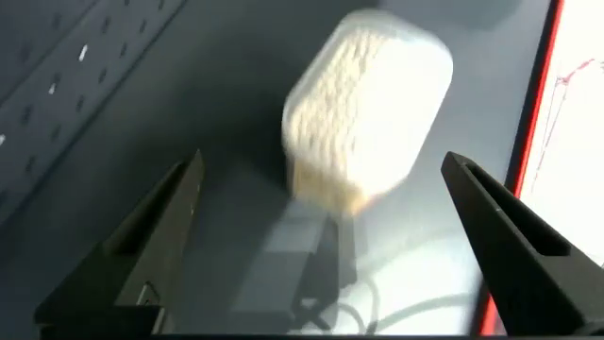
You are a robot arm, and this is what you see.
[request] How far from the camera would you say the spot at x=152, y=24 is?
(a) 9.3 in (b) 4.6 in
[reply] a
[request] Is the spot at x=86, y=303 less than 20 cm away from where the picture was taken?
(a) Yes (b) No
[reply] a
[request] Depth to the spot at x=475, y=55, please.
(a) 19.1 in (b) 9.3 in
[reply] b
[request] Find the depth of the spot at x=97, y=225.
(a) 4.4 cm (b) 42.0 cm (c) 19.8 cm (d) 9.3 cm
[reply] c
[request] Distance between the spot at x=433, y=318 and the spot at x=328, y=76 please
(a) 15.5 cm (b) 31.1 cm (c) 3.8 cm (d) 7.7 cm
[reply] a
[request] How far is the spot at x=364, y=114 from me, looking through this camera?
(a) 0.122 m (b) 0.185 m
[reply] a
